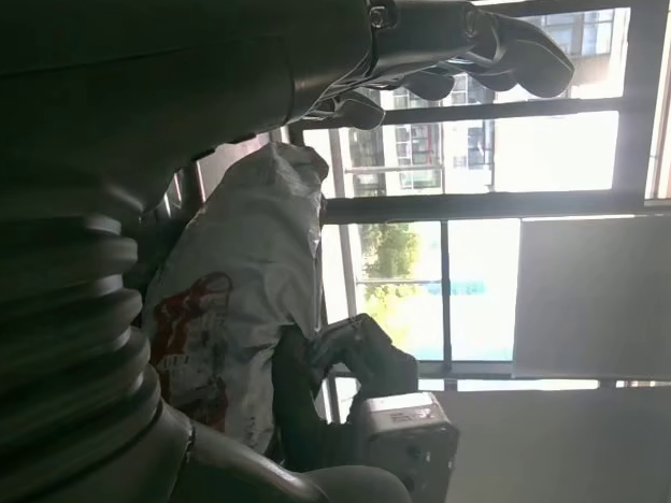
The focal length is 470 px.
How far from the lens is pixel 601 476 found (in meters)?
2.956

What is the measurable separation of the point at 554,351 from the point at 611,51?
1.801m

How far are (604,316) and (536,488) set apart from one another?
1.320 m

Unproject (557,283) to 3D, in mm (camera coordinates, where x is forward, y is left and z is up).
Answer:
(2746, -1366, -195)

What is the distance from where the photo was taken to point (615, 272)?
8.645 feet

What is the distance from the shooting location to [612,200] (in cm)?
255.9

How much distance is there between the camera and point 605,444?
2.909m

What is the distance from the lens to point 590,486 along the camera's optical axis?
298.6cm

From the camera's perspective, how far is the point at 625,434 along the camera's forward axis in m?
2.862

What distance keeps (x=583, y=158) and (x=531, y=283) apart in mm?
799

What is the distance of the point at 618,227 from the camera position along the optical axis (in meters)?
2.569

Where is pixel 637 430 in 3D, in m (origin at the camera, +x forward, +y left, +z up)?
(2.836, -1.951, -1.160)

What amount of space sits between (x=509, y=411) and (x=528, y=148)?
1.732 meters

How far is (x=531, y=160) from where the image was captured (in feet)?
8.727
